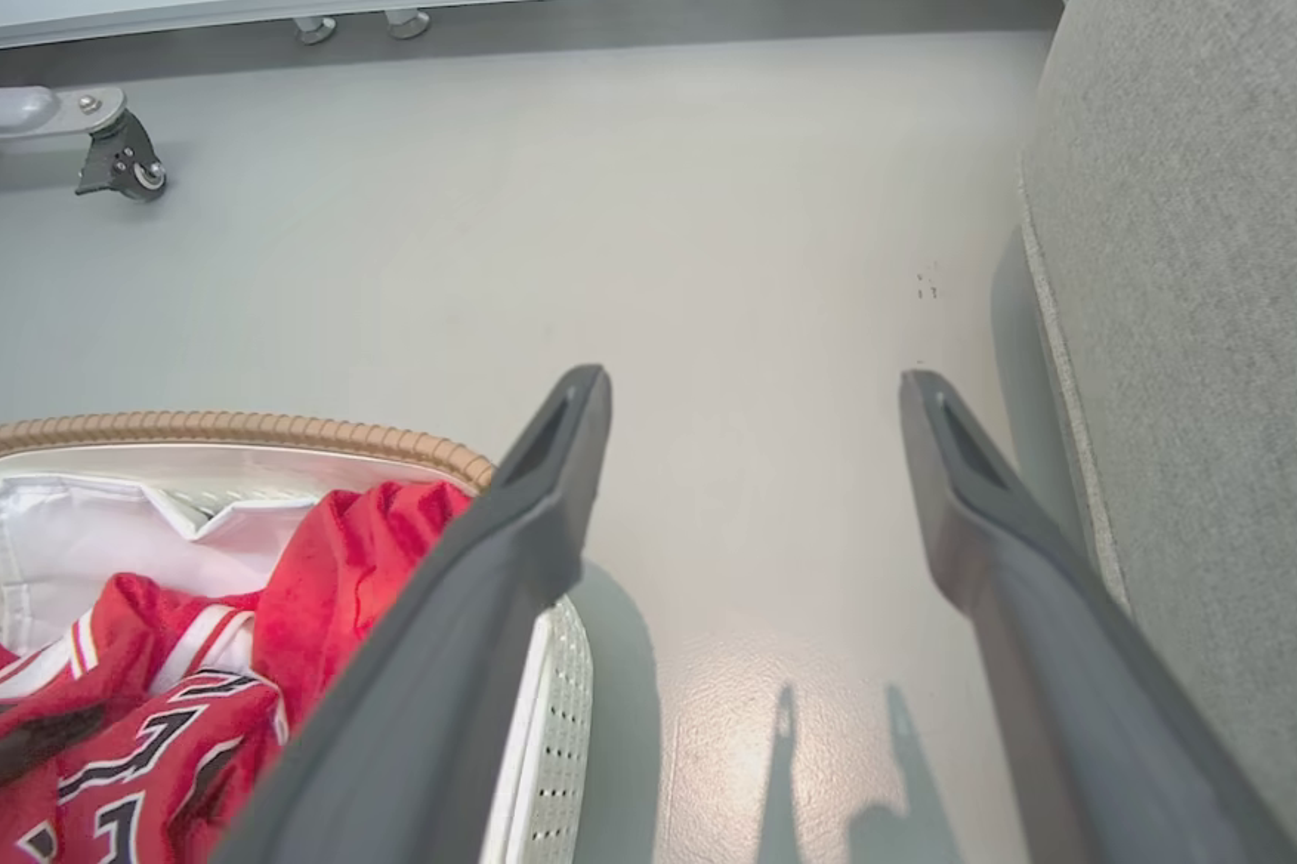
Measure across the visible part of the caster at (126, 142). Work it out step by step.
Actual size ≈ 6.3 cm
Edge pixels: (120, 193), (130, 112)
Apparent size = √((130 − 120)² + (193 − 112)²) = 82 px
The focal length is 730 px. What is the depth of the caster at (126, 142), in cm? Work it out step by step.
Distance = focal length × actual size / apparent size = 730 × 6.3 / 82 = 56.1 cm
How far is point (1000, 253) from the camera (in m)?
0.461
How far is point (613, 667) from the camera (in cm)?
35.4
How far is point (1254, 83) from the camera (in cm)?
17.1
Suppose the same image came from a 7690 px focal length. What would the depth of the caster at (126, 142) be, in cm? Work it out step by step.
Distance = focal length × actual size / apparent size = 7690 × 6.3 / 82 = 590.8 cm
